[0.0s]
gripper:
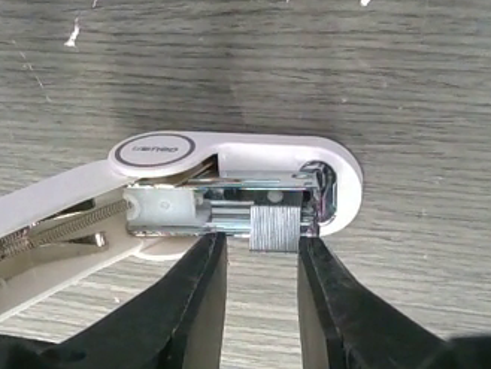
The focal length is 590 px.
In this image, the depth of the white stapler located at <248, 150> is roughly 0.16 m.
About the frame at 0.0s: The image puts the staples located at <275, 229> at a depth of 0.16 m.
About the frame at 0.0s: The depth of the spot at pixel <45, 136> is 0.18 m.
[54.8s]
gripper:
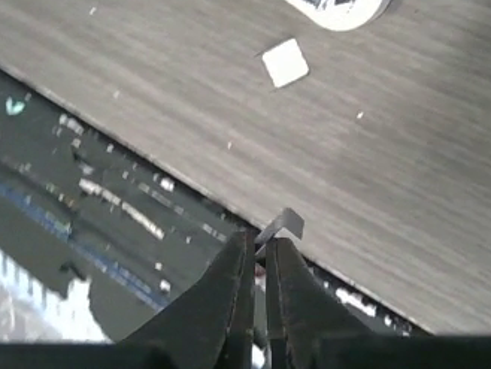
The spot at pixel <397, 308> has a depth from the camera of 0.19 m.
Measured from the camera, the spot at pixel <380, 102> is 0.17 m away.
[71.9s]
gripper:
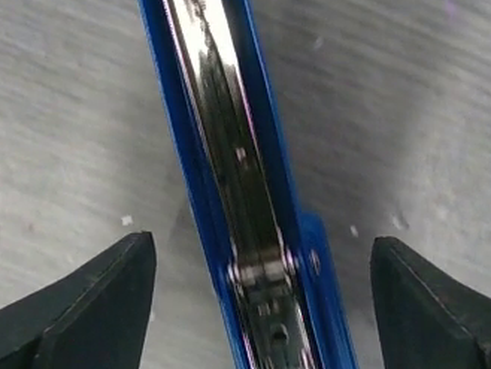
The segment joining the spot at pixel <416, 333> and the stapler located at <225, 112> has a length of 0.06 m.
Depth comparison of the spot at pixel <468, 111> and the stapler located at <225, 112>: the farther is the spot at pixel <468, 111>.
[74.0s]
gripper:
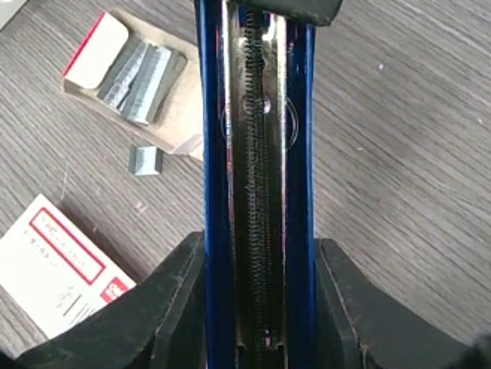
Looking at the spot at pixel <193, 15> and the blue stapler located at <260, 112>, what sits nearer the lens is the blue stapler located at <260, 112>.
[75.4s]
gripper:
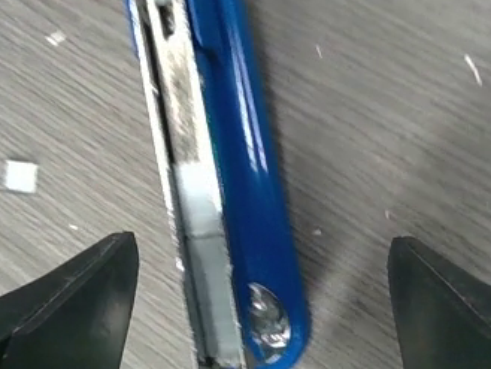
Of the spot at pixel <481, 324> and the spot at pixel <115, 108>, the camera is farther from the spot at pixel <115, 108>.
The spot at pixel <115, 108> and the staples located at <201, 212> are 0.07 m apart.
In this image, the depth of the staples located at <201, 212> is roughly 0.17 m.
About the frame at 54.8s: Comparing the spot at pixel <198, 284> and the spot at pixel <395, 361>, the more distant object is the spot at pixel <198, 284>.
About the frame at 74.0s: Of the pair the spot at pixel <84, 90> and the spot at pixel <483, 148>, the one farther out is the spot at pixel <84, 90>.
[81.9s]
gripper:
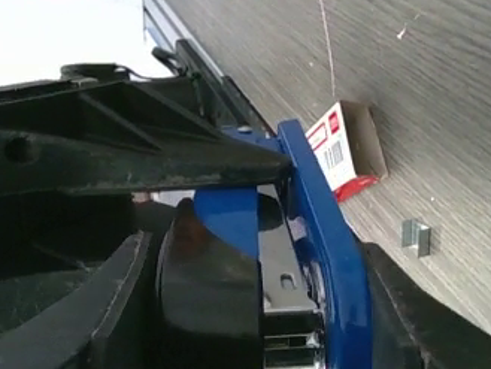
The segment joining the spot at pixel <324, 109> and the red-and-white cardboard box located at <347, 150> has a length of 0.06 m.
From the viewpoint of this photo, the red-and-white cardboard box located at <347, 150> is 0.28 m away.
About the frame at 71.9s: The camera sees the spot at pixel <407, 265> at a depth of 0.12 m.
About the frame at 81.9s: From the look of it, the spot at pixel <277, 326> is 0.12 m from the camera.
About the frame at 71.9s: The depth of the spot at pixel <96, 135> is 0.16 m.
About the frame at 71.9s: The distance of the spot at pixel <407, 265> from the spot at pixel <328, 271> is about 0.04 m.
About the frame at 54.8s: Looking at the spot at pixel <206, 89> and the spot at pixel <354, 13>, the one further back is the spot at pixel <206, 89>.
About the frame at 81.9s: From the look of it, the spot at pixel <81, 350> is 0.08 m from the camera.
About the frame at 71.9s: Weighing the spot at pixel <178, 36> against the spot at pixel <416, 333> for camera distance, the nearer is the spot at pixel <416, 333>.
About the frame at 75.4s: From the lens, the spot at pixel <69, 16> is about 0.22 m away.
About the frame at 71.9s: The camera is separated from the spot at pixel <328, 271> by 0.16 m.
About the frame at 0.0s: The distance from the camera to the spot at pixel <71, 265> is 0.14 m.
